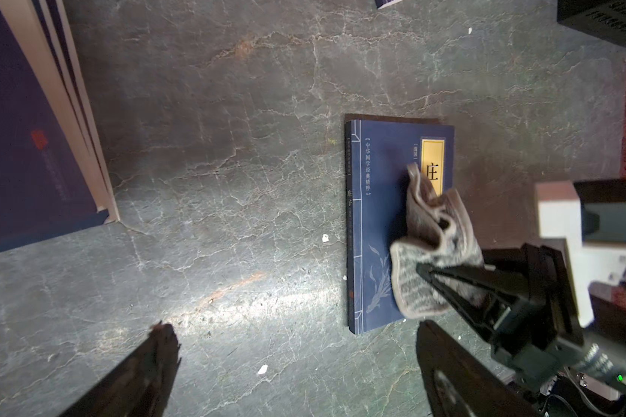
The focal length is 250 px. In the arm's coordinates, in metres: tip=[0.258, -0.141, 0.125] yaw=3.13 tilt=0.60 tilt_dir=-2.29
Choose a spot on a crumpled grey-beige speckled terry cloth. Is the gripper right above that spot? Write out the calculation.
Crumpled grey-beige speckled terry cloth: at (431, 242)
Spot straight below the gripper: (238, 255)
Offset right in the picture: about 0.157 m
Offset up in the picture: about 0.006 m
Picture right, in the arm's axes = (cos(yaw), sin(yaw)) = (cos(3.13), sin(3.13)) = (-1.000, 0.012)
Picture up, in the arm's axes = (-sin(yaw), cos(yaw)) = (-0.012, -1.000)
Move = offset right * picture right + offset up * picture up = 0.157 * (-1.000, 0.012) + 0.006 * (-0.012, -1.000) = (-0.157, -0.004) m
Target = tip + move = (0.258, -0.141) + (-0.157, -0.004) = (0.101, -0.145) m
Length of the move = sqrt((-0.157)^2 + (-0.004)^2) = 0.157 m
Lined up (within 0.02 m)? 0.157 >= 0.02, so no
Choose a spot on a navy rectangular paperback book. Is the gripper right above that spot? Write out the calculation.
Navy rectangular paperback book: at (374, 242)
Spot straight below the gripper: (238, 255)
Offset right in the picture: about 0.126 m
Offset up in the picture: about 0.001 m
Picture right, in the arm's axes = (cos(yaw), sin(yaw)) = (cos(3.13), sin(3.13)) = (-1.000, 0.012)
Picture up, in the arm's axes = (-sin(yaw), cos(yaw)) = (-0.012, -1.000)
Move = offset right * picture right + offset up * picture up = 0.126 * (-1.000, 0.012) + 0.001 * (-0.012, -1.000) = (-0.126, 0.001) m
Target = tip + move = (0.258, -0.141) + (-0.126, 0.001) = (0.132, -0.140) m
Length of the move = sqrt((-0.126)^2 + 0.001^2) = 0.126 m
Lined up (within 0.02 m)? 0.126 >= 0.02, so no
